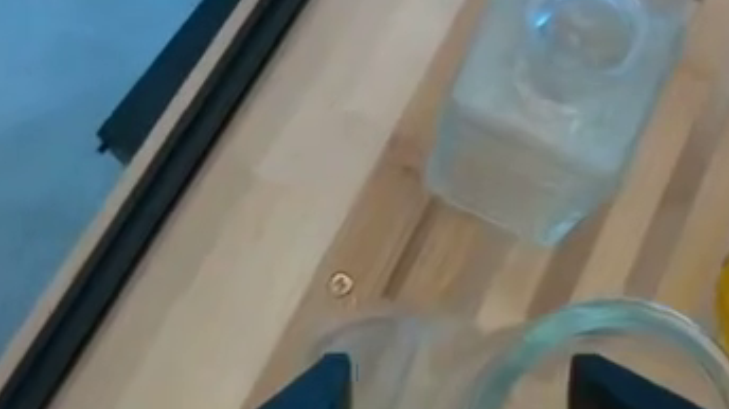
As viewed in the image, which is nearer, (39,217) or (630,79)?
(630,79)

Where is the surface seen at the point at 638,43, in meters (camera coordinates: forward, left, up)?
(0.175, -0.070, 0.041)

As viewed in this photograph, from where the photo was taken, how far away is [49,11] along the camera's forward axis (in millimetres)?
1402

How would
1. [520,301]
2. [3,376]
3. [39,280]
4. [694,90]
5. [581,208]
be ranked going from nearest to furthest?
[581,208], [520,301], [694,90], [3,376], [39,280]

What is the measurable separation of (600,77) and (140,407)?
1.018 feet

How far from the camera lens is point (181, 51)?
2.840 ft

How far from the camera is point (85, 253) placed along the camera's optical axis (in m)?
0.395

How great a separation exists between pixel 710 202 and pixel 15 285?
1.237 m

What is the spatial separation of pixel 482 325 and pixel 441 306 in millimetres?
15

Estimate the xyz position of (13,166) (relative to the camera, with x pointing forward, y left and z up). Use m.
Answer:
(1.298, 0.644, 0.068)

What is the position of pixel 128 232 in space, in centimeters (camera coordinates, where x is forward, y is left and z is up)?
(40.1, 13.5, -1.6)

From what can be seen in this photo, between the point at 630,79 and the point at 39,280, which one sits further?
the point at 39,280

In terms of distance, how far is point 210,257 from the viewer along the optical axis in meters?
0.404

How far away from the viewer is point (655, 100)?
0.592 feet

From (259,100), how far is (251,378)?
0.169 m

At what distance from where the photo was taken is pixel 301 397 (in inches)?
3.33

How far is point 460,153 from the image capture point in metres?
0.204

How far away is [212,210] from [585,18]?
0.927 feet

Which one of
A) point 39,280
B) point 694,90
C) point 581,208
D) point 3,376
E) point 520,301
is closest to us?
point 581,208

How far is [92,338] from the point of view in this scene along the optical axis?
38.8 cm

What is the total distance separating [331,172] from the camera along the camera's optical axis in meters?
0.422

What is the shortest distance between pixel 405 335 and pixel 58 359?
0.238 m

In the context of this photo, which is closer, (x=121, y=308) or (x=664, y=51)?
(x=664, y=51)
